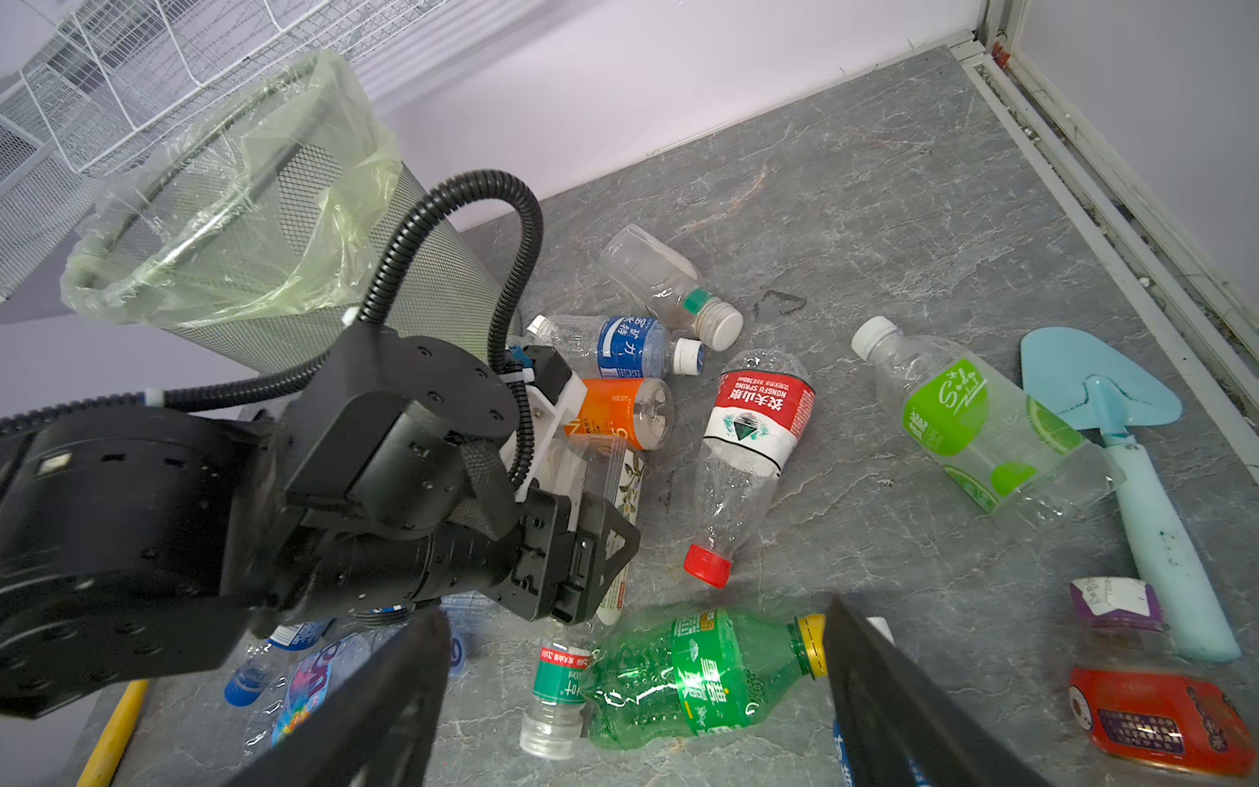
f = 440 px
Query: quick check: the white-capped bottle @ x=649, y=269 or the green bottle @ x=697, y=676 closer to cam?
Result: the green bottle
